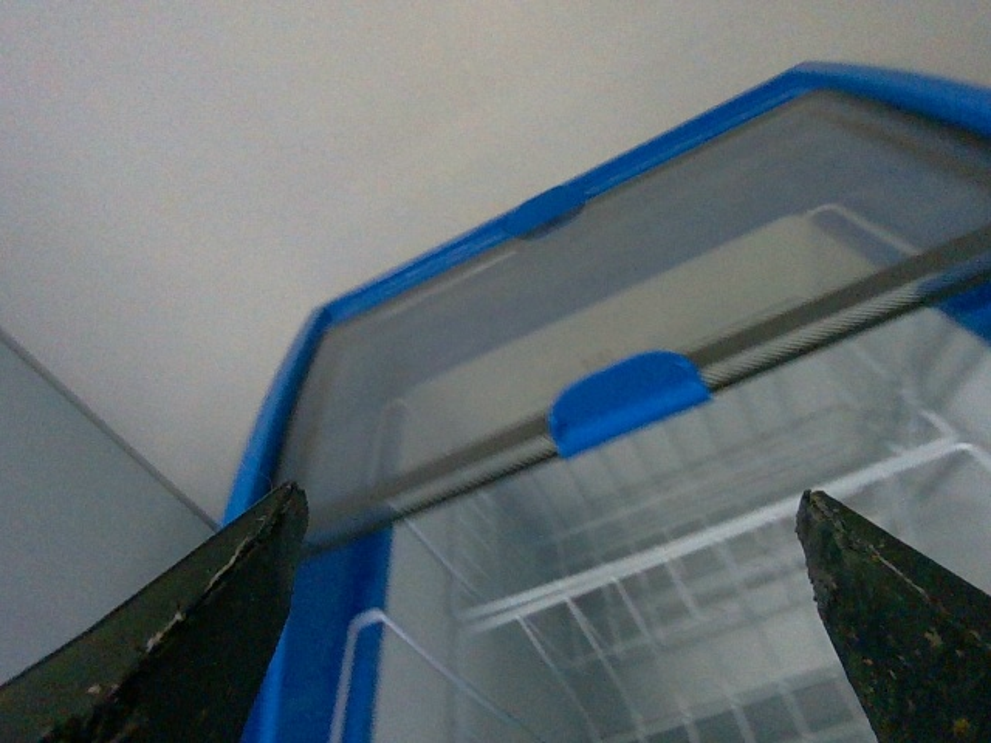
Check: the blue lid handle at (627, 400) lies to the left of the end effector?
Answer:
no
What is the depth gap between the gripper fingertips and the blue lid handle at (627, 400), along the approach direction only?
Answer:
17.6 cm
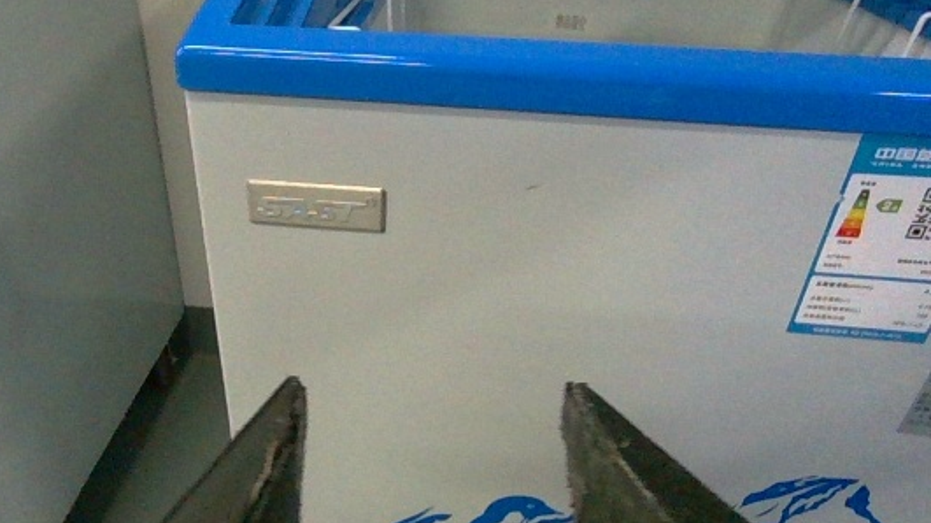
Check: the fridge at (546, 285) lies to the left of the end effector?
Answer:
no
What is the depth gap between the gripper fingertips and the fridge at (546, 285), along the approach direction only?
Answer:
22.6 cm
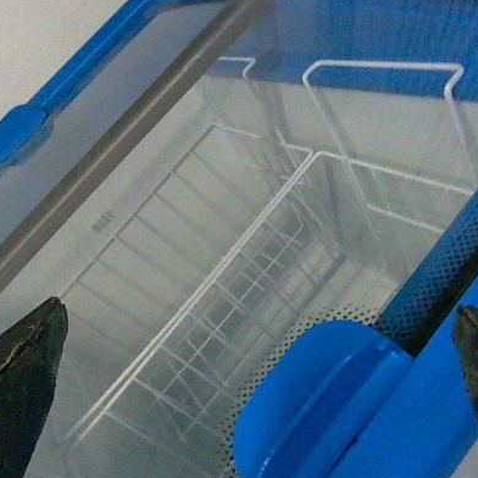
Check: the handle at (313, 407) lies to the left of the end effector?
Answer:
no
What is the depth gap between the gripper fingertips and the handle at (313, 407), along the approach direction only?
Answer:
3.5 cm
